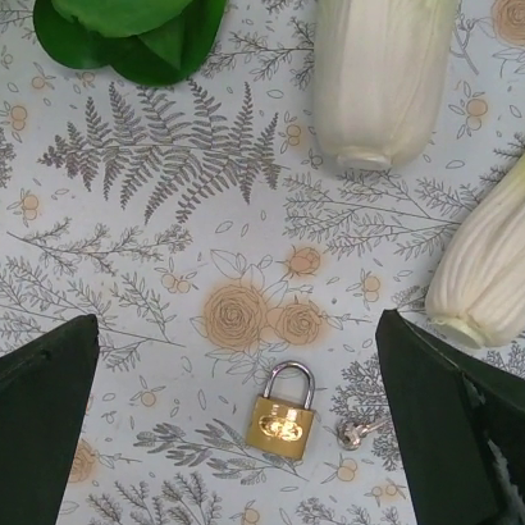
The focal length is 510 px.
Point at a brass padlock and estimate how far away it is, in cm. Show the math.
Position in the image: (281, 425)
Endpoints: (273, 452), (298, 363)
Span in the image = √((298 − 273)² + (452 − 363)²) = 92 px
Physical span ≈ 5.6 cm
Distance = focal length × physical span ÷ span in the image = 510 × 5.6 ÷ 92 = 31.0 cm
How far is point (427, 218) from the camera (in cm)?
31.6
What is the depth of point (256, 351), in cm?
32.0
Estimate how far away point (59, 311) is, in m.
0.326
